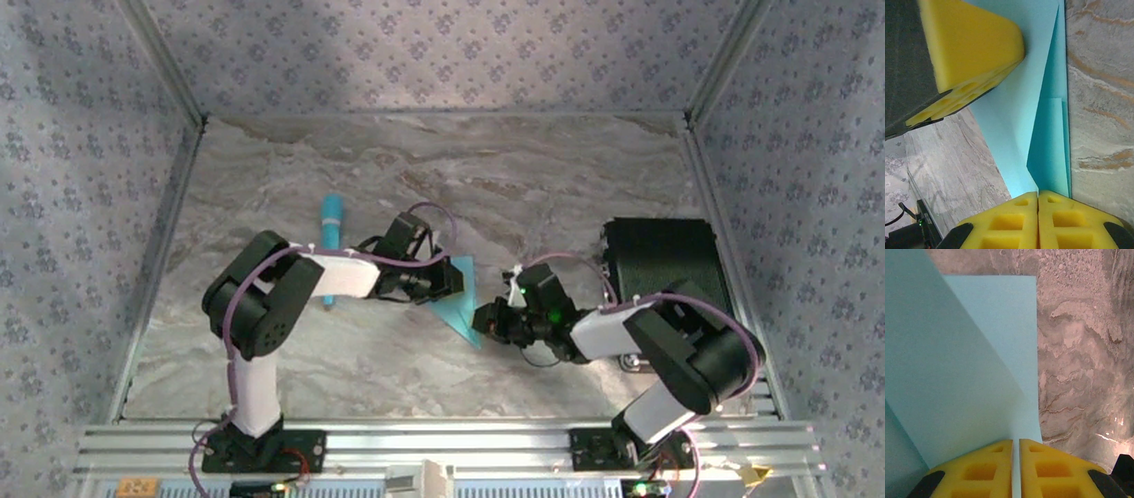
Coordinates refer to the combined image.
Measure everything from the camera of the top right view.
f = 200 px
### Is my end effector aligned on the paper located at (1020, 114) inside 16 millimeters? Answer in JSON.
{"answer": false}

